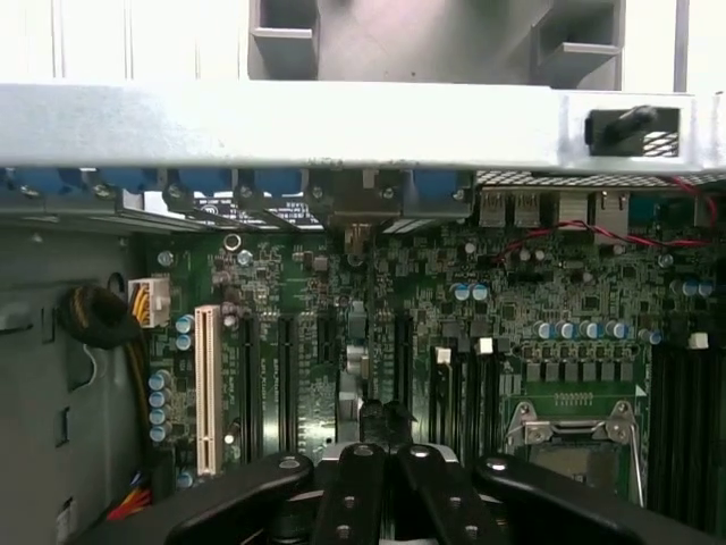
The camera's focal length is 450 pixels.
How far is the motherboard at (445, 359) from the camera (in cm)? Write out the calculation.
Real size ≈ 27.5 cm
Opposite edges: (149, 349), (653, 366)
Apparent size = √((653 − 149)² + (366 − 349)²) = 504 px
Distance from the camera = focal length × real size ÷ apparent size = 450 × 27.5 ÷ 504 = 24.6 cm
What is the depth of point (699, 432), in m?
0.248
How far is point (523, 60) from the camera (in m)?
0.252
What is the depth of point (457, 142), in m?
0.088
